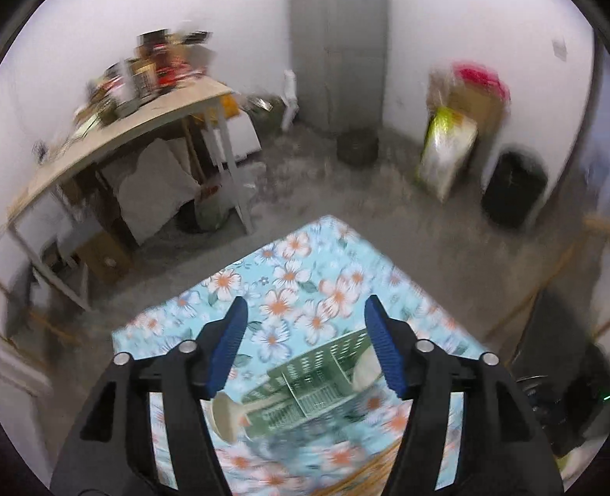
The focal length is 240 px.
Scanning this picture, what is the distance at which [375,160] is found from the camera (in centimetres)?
161.1

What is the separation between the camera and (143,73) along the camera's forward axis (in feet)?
2.265

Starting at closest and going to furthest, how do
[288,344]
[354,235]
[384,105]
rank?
1. [288,344]
2. [354,235]
3. [384,105]

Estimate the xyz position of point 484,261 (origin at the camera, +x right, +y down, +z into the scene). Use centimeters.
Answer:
(97.2, 8.3, 102.7)

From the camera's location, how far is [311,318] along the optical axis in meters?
0.388

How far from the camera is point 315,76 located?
5.053ft

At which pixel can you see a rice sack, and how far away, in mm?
[445,154], 1150 mm

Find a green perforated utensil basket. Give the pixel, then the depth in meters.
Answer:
(310, 387), 0.312 meters

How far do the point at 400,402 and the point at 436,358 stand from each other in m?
0.325

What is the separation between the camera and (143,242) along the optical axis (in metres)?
1.188

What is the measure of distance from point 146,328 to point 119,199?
93.3 centimetres

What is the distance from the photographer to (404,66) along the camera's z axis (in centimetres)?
146.7

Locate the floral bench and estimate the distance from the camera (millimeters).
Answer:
[290,274], 432 millimeters

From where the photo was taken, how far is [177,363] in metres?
0.066

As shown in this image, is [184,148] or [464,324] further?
[184,148]

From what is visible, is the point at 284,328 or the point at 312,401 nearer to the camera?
the point at 312,401

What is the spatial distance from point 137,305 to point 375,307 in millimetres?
1224

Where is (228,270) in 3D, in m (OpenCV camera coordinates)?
(-0.149, 0.044, 0.449)

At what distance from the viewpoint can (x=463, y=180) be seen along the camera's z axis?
1466mm

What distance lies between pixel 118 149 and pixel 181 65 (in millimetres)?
738
